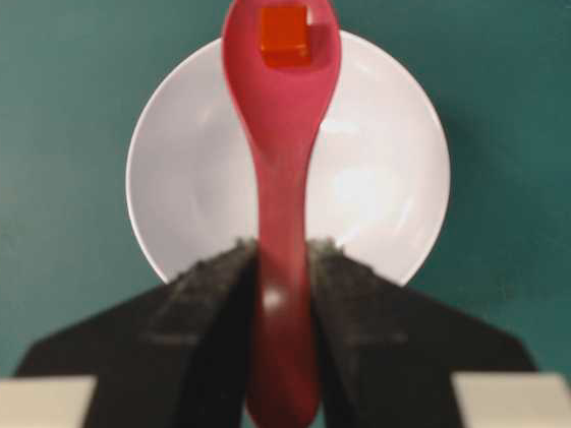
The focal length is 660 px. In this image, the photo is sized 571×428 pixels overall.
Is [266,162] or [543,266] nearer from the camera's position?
[266,162]

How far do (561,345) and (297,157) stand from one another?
0.243 m

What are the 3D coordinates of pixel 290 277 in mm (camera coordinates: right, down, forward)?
(1, 15, 154)

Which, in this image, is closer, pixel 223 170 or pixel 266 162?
pixel 266 162

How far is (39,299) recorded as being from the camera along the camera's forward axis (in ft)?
1.241

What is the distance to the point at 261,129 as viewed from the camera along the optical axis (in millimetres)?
166

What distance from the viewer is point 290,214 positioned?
0.522 feet

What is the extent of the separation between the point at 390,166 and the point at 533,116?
96mm

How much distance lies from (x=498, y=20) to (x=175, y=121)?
20.0cm

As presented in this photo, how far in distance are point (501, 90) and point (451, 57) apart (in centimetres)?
3.5

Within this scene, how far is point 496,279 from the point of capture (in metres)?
0.355

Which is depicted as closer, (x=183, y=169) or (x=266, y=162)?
(x=266, y=162)

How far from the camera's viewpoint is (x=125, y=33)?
16.40 inches

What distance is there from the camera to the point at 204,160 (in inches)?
13.94

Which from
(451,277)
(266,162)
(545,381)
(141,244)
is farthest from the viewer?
(451,277)

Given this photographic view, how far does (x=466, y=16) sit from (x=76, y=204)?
256 millimetres

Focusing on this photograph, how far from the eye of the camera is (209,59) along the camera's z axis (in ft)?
1.100

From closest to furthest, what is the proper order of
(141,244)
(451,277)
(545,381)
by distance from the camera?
(545,381), (141,244), (451,277)

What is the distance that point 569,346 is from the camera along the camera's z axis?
34.3 cm

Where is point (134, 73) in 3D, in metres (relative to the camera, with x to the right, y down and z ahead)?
(-0.092, -0.086, 0.409)

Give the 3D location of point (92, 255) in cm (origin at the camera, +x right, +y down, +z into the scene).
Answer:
(-11.2, 2.4, 38.2)

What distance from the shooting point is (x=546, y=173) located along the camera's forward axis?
1.201ft

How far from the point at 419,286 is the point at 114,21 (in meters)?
0.249
